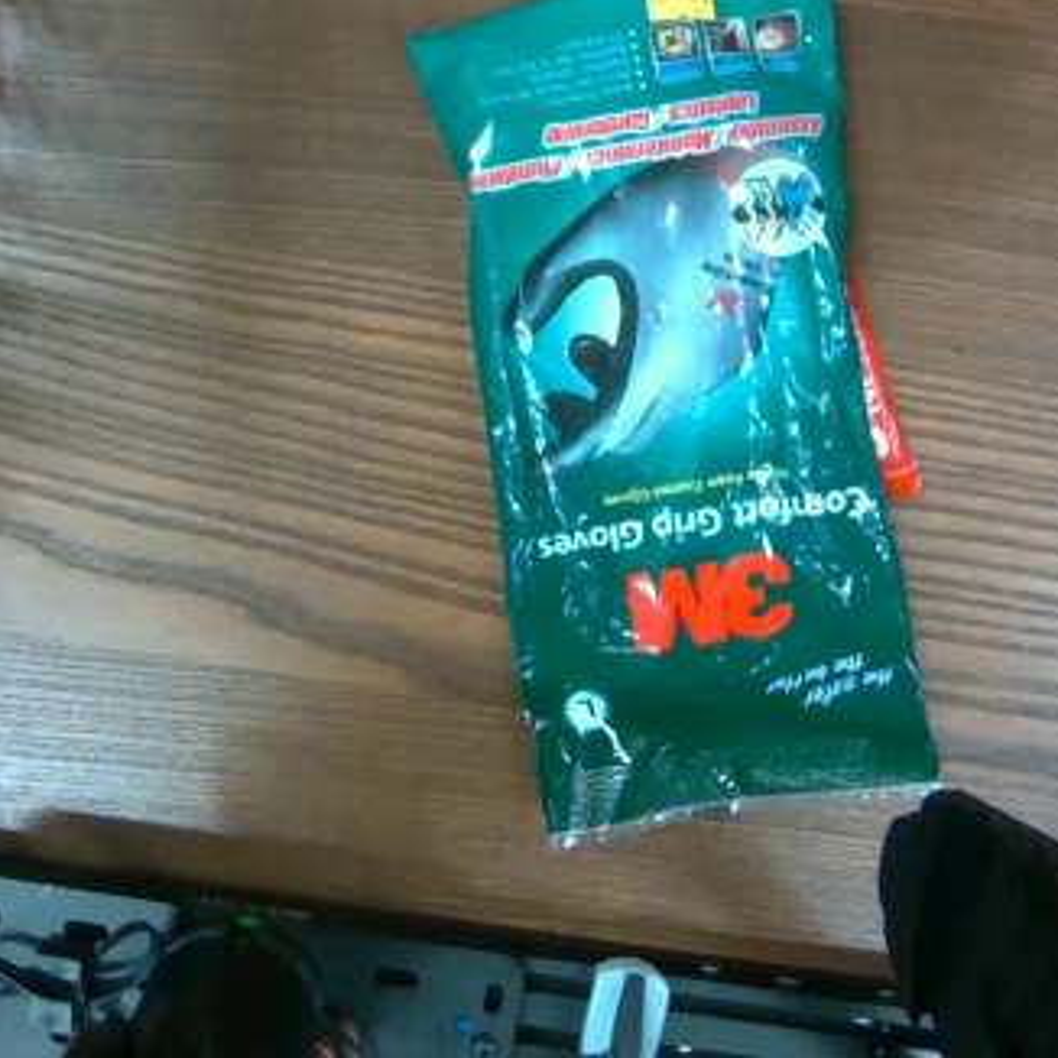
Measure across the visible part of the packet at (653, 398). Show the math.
Physical span ≈ 12.6 cm
Endpoints: (489, 423), (862, 367)
Span in the image = √((862 − 489)² + (423 − 367)²) = 377 px
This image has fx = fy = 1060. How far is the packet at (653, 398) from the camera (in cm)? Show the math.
Depth = focal length × physical span ÷ span in the image = 1060 × 12.6 ÷ 377 = 35.4 cm
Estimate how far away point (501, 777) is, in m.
0.390
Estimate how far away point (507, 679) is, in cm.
38.8
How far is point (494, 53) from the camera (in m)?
0.347
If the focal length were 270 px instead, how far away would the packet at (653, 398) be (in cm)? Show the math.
Depth = focal length × physical span ÷ span in the image = 270 × 12.6 ÷ 377 = 9.0 cm
